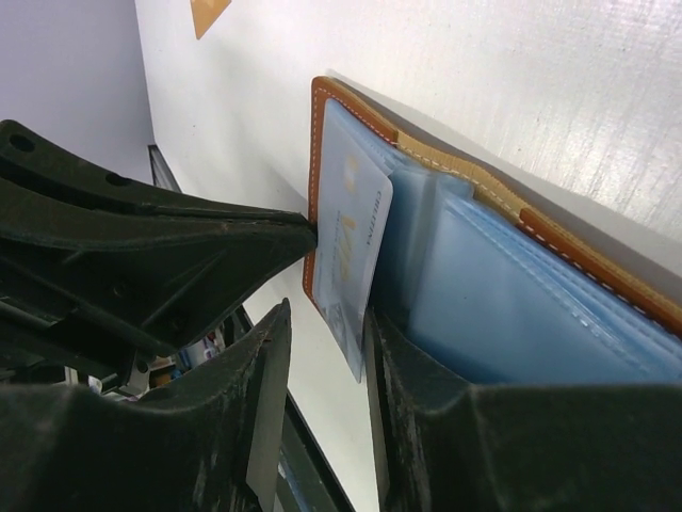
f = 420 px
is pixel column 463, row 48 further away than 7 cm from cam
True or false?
True.
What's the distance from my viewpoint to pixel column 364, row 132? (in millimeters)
130
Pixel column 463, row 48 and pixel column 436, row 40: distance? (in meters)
0.010
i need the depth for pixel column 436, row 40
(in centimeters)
10.7
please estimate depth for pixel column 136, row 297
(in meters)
0.166
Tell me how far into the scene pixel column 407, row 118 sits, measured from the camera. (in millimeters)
123
